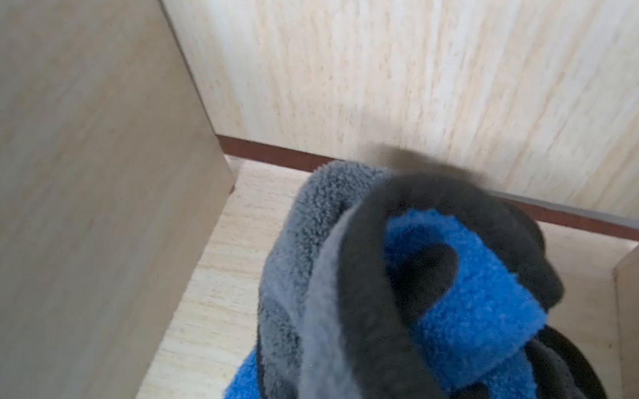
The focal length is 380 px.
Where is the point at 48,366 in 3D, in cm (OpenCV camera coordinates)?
(-7.0, 4.2, 11.1)

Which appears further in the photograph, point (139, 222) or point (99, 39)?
point (139, 222)

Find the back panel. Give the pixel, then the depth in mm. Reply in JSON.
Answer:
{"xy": [506, 58], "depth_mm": 99}

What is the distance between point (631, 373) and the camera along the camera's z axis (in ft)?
0.386

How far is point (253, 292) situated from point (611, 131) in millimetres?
140

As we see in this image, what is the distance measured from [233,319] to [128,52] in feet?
0.303

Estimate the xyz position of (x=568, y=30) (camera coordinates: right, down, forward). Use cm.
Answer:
(6.1, -3.8, 8.8)

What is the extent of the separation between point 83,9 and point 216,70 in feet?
0.137

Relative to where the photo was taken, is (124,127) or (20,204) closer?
(20,204)

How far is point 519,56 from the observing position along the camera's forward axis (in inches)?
3.82

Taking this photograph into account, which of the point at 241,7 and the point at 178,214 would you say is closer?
the point at 241,7

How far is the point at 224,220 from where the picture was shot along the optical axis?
7.17 inches

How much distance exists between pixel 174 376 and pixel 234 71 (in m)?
0.105

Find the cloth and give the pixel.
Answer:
(389, 379)

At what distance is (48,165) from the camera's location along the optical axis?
0.103 meters

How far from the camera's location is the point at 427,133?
5.02 inches

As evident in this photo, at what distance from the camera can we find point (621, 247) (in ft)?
0.482

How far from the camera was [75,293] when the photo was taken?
115 mm

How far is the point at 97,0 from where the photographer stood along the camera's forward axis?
0.110 metres
